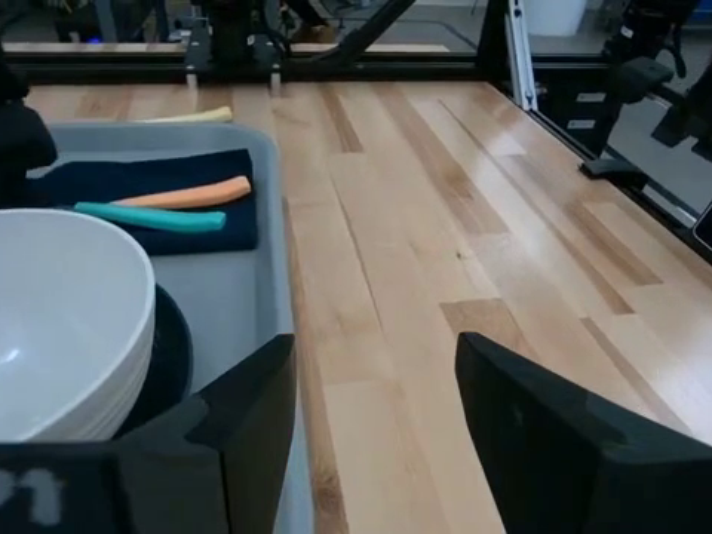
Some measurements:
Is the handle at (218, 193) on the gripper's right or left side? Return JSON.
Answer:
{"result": "left"}
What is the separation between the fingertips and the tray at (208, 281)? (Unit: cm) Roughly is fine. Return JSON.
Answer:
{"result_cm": 24}
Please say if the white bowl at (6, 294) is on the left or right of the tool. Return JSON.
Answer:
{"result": "left"}
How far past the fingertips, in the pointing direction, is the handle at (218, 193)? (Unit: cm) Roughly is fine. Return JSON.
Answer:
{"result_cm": 28}
